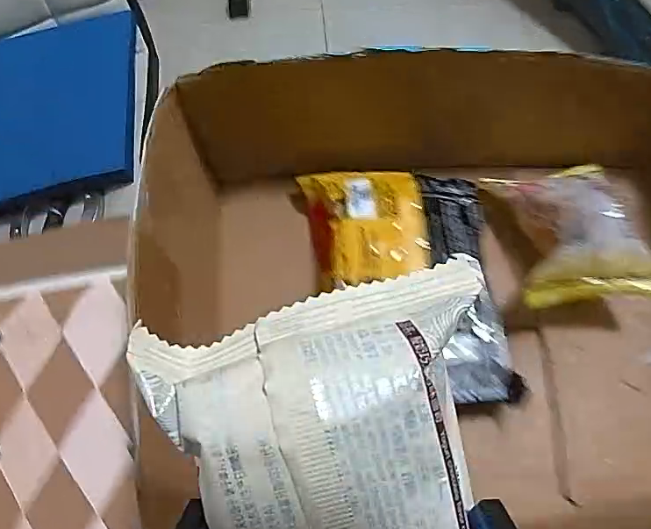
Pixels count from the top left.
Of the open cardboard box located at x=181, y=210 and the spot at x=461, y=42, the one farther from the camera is the spot at x=461, y=42.
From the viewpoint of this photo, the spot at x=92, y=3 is 751 millimeters away.
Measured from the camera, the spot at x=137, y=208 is 235 millimeters away.
